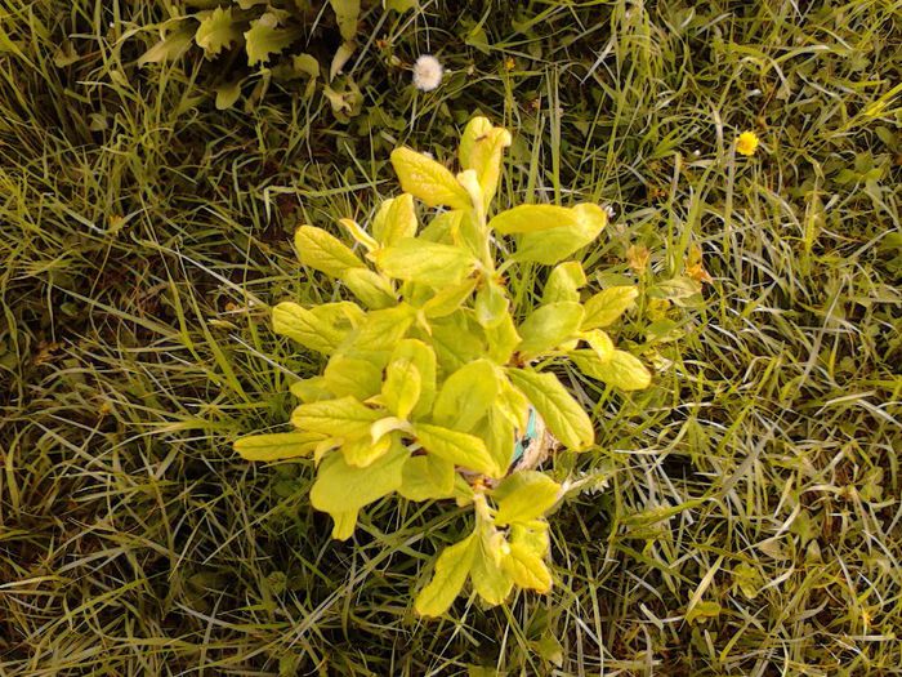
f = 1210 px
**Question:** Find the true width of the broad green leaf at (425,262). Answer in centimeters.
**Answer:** 3.2 centimeters

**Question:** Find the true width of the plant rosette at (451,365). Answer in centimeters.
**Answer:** 30.6 centimeters

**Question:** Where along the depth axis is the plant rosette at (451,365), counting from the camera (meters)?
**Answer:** 1.006 meters

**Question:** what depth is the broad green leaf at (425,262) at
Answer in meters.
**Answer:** 0.907 meters

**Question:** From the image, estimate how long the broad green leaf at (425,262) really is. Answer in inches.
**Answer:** 3.0 inches

